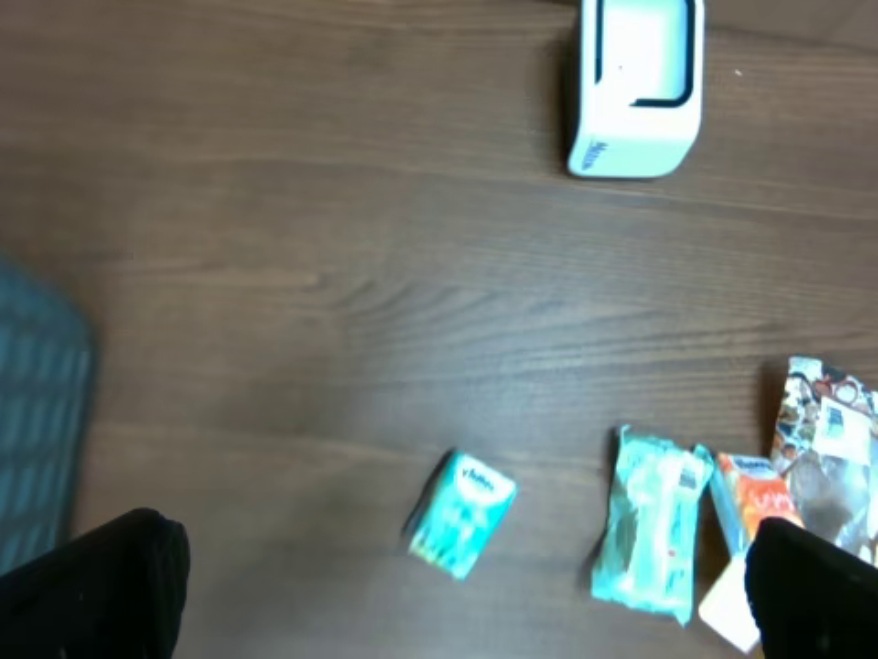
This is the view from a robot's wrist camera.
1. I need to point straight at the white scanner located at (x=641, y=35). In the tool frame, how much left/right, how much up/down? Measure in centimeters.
Move 12.1 centimeters to the right and 7.6 centimeters up.
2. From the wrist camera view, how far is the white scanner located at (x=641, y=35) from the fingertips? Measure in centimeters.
I'd put it at 41.2 centimeters.
